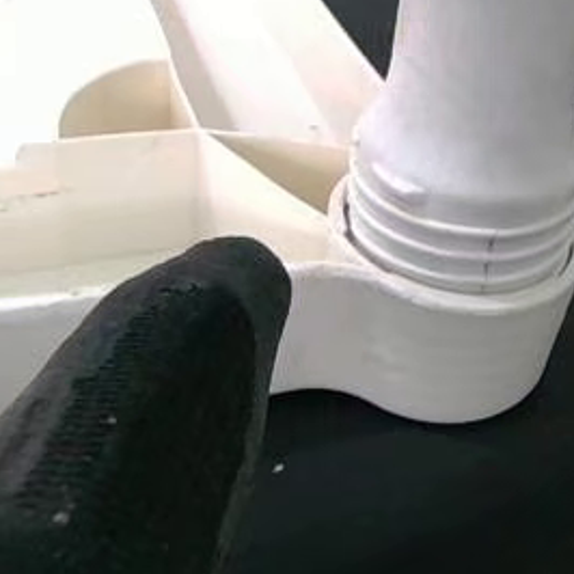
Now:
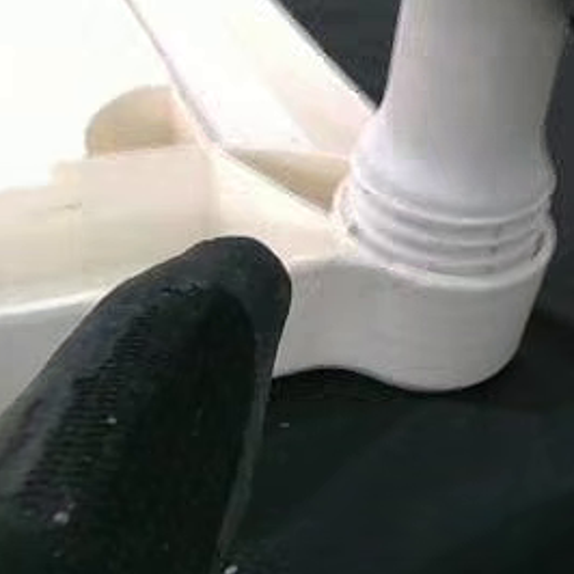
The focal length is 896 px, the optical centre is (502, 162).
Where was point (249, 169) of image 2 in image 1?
[241, 159]
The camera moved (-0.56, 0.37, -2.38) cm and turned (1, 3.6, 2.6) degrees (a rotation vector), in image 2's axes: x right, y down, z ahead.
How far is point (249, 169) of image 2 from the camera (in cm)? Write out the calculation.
In image 1: (241, 159)
Lens distortion: small
With the camera's turn undone = (241, 159) rotated by (-1, -3.6, -2.6) degrees = (179, 188)
Shift in x = 179 - 249 = -70 px
Pixels from centre = 179 - 502 = -323 px
Depth = (focal length · move right - pixels from centre · move ahead) / shift = (896 · (-0.56) - (-323) · (-2.38)) / (-70) = (-501.76 - 768.74) / (-70) = -1270.5 / (-70) = 18.1 cm
